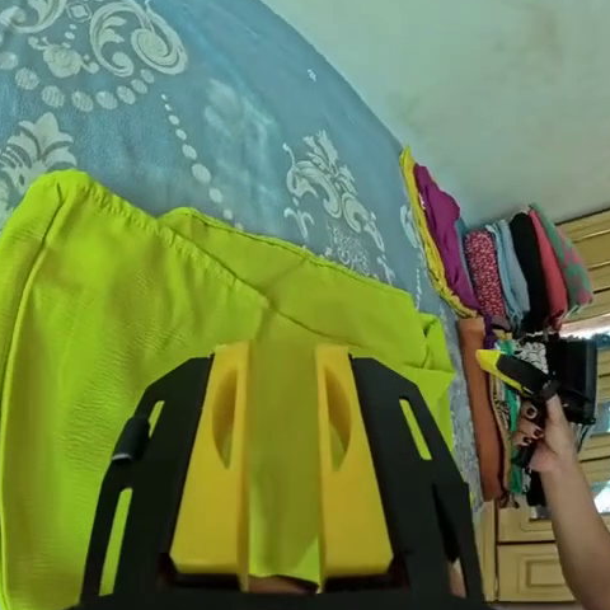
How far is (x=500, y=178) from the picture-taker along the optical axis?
1943mm

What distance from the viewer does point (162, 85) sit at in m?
0.466

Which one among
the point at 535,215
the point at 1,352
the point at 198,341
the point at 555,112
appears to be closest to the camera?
the point at 1,352

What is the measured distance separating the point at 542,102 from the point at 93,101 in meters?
1.830

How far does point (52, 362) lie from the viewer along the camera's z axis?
0.227 meters

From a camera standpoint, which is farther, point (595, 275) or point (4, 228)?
point (595, 275)

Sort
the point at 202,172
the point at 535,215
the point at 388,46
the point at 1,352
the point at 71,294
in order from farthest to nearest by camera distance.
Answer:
the point at 535,215, the point at 388,46, the point at 202,172, the point at 71,294, the point at 1,352

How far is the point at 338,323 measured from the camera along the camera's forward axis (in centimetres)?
63.9

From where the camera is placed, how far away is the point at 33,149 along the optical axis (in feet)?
0.950

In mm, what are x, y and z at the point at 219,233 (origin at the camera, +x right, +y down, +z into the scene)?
(-108, -93, 444)

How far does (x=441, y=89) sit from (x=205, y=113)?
1.218 meters

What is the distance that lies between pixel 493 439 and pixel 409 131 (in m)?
1.382

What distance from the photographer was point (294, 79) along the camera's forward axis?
2.734ft

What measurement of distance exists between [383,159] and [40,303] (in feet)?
4.046

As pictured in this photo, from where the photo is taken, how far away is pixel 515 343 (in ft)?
4.700

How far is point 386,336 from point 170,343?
0.529 meters

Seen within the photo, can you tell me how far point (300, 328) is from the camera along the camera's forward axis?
1.725 ft

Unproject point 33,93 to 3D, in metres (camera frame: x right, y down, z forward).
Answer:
(-0.299, -0.257, 0.297)

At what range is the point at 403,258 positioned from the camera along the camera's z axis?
1104 mm

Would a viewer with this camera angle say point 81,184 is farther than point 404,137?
No

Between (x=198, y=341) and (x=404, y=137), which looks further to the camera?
(x=404, y=137)

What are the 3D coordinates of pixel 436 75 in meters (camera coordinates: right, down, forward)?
(0.528, -0.924, 1.231)

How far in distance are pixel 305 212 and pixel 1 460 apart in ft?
2.053
